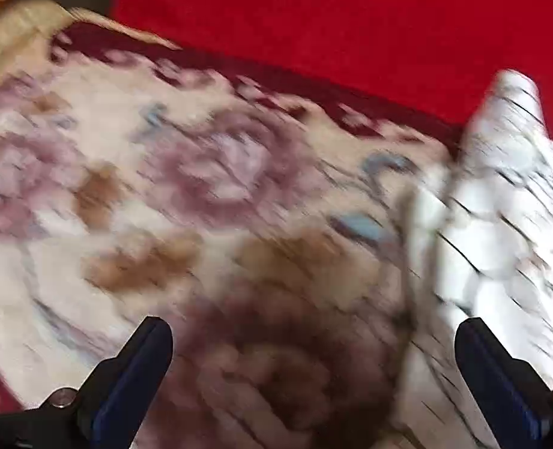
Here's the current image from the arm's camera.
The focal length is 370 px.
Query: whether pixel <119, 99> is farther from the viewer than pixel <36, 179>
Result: yes
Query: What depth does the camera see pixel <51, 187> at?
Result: 24.2 centimeters
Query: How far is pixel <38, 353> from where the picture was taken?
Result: 16.4 centimeters
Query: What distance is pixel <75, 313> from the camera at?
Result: 18.2 centimeters
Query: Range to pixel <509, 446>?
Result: 6.4 centimeters
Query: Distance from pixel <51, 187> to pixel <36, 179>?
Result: 2.2 centimeters
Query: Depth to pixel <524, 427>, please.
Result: 5.9 centimeters
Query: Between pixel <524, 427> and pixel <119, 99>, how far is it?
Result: 37.5 centimeters
